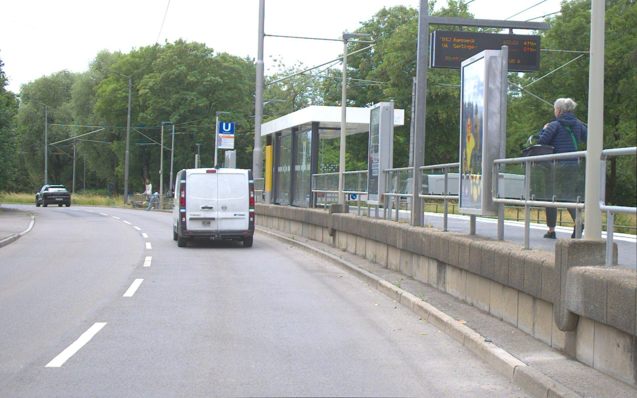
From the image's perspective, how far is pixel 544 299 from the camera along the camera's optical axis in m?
9.84

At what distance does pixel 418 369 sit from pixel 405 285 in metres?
6.58

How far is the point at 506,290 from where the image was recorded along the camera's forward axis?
1171cm

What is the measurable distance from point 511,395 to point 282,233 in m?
25.3

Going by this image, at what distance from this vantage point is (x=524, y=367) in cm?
903

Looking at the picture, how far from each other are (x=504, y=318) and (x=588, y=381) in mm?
3540

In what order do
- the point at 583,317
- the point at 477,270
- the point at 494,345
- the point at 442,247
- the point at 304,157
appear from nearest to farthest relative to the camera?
the point at 583,317
the point at 494,345
the point at 477,270
the point at 442,247
the point at 304,157

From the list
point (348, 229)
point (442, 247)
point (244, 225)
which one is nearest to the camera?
point (442, 247)

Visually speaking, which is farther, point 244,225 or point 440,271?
point 244,225

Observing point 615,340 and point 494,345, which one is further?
point 494,345

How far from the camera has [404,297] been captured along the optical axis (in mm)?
15226

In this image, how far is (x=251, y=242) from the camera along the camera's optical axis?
27.6 meters

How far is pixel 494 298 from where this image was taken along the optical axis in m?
12.3

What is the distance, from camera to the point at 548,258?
1070 centimetres

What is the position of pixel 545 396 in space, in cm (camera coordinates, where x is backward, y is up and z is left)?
(-796, -140, -161)

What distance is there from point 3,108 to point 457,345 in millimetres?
47018

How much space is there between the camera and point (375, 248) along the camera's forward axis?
21.6 m

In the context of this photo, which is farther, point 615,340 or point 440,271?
point 440,271

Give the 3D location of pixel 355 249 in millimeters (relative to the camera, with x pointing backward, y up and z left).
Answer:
(-24048, -1149, -826)

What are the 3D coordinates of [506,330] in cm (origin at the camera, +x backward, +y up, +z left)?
(-1111, -132, -186)

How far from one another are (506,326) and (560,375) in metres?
2.91

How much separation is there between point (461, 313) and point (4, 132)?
45.7 meters

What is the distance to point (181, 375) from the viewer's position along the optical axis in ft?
29.8
